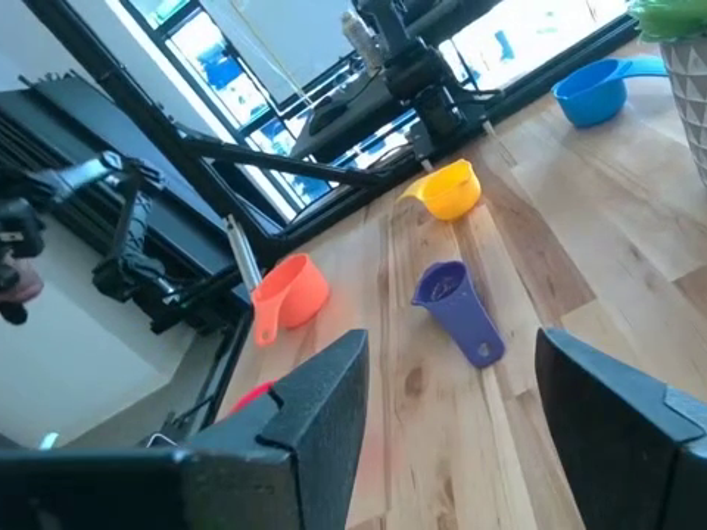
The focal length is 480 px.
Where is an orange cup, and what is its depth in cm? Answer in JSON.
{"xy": [290, 295], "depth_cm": 56.1}
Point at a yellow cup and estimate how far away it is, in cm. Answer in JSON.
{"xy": [448, 190], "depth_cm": 53.7}
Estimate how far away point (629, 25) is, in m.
0.681
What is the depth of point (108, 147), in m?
2.643
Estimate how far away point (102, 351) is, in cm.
290.4
